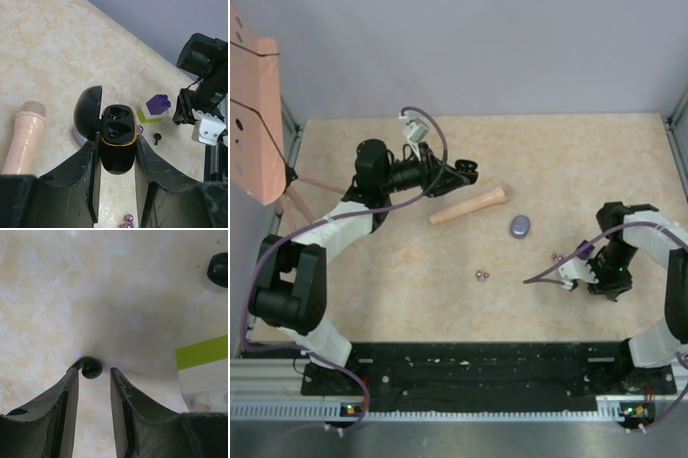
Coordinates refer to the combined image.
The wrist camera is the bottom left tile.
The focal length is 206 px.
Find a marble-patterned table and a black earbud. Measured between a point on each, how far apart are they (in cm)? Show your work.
Marble-patterned table: at (16, 301), depth ≈ 13.6 cm
Black earbud: at (91, 366), depth ≈ 15.2 cm
Offset in the image plane ≈ 6.7 cm
Depth offset = 15.2 - 13.6 = 1.6 cm
Total distance = sqrt(offset in the image plane^2 + depth offset^2) = sqrt(6.7^2 + 1.6^2) = 6.9 cm
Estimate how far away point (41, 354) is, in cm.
16.2
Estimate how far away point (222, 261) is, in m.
0.091
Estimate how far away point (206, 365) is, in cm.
11.2
